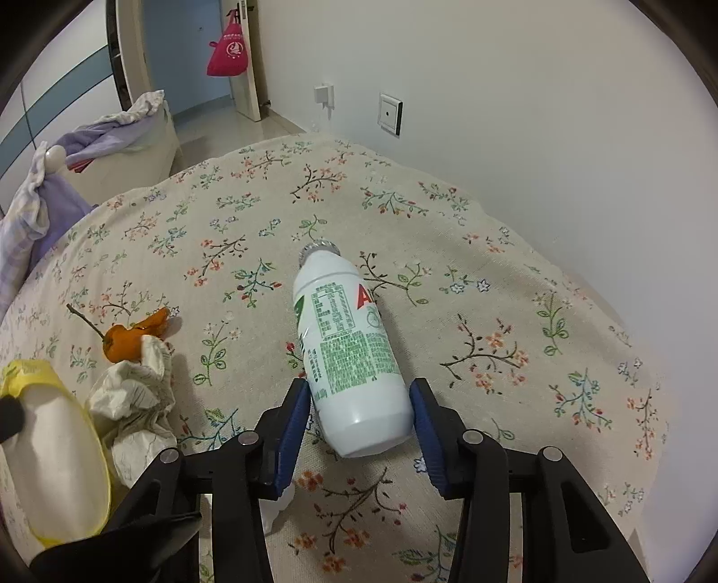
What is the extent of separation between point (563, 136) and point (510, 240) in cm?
20.2

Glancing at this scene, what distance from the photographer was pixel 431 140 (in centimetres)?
44.5

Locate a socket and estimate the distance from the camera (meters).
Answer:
[391,112], 0.491 meters

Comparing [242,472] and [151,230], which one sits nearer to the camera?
[242,472]

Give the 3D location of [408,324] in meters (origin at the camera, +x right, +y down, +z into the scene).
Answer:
(0.027, 0.005, 0.158)

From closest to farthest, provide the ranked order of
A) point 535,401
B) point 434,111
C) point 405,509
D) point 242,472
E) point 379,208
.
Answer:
1. point 242,472
2. point 405,509
3. point 535,401
4. point 379,208
5. point 434,111

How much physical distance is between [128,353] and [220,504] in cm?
15.1

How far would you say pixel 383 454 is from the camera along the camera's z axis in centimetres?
11.8

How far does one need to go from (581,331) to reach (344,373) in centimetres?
16.3

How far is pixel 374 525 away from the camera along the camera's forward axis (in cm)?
9.8

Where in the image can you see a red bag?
(228, 50)

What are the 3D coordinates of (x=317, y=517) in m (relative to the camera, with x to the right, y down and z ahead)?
(-0.020, 0.092, 0.101)

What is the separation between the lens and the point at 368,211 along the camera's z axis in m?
0.20

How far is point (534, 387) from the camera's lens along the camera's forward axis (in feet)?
0.43

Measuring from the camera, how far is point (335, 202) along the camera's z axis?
0.21m

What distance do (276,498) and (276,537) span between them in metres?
0.06

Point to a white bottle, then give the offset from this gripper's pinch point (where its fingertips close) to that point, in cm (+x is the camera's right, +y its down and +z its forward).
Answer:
(346, 341), offset (-0.7, -2.5, -1.2)

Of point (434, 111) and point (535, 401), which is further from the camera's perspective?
point (434, 111)

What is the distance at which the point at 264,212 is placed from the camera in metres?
0.23

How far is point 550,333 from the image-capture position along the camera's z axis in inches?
5.87
